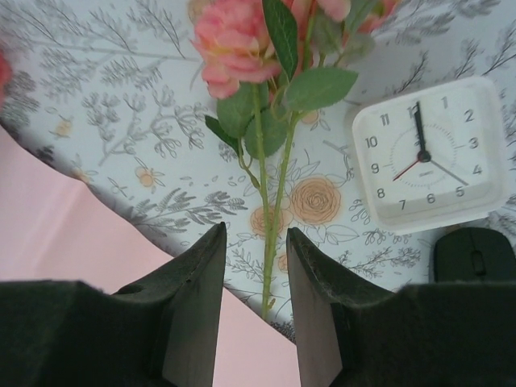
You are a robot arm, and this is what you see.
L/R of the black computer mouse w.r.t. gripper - Right
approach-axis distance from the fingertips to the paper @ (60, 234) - 0.068 meters
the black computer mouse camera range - 0.225 meters
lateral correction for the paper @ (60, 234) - 0.175 meters left
